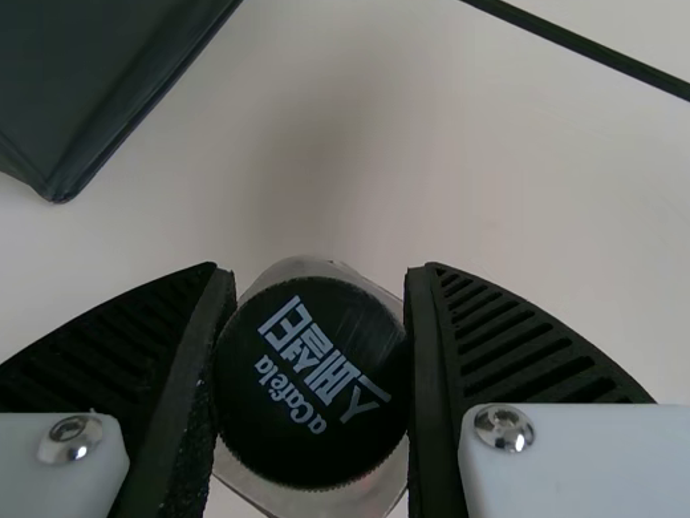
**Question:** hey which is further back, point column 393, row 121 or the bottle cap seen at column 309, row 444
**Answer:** Point column 393, row 121

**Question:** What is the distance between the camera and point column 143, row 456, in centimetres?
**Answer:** 7.4 centimetres

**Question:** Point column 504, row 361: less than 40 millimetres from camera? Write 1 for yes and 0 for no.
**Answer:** 0

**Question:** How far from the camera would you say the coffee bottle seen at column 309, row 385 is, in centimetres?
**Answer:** 9.7 centimetres

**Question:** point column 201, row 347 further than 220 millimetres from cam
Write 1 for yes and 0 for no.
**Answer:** 0

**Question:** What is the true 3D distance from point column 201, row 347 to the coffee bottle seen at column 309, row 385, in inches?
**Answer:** 0.8 inches

